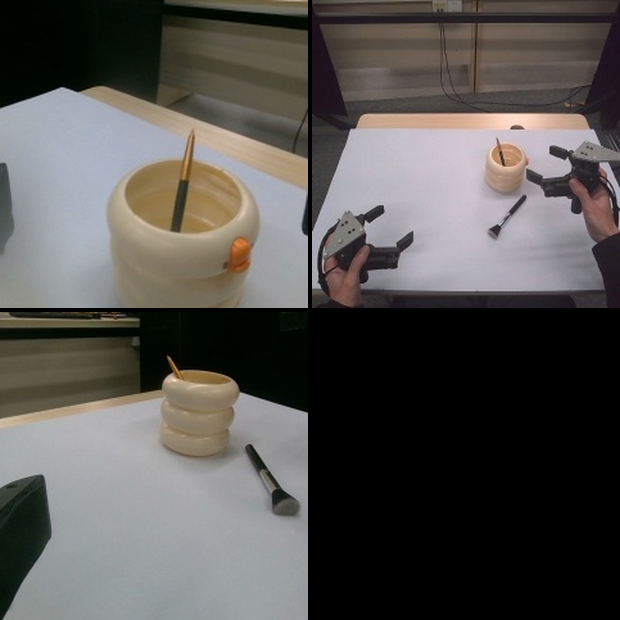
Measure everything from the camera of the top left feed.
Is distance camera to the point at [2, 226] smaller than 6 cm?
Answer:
no
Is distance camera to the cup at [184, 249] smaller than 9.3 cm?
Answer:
no
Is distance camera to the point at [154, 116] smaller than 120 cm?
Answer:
yes
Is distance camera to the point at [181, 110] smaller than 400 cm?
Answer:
yes
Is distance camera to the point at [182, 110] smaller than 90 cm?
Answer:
no
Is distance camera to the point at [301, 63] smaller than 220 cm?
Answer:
yes
